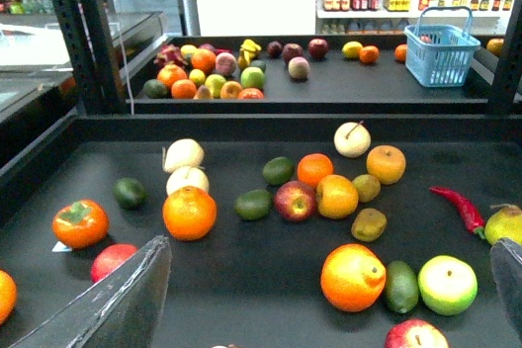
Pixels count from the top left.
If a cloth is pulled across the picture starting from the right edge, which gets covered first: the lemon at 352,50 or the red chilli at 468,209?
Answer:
The red chilli
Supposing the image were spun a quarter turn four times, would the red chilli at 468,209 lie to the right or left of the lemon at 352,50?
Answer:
Right
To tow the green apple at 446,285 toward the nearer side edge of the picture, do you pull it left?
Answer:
No
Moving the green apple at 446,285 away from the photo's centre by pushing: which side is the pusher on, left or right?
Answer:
Left
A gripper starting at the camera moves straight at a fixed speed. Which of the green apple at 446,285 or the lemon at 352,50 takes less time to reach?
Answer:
The green apple
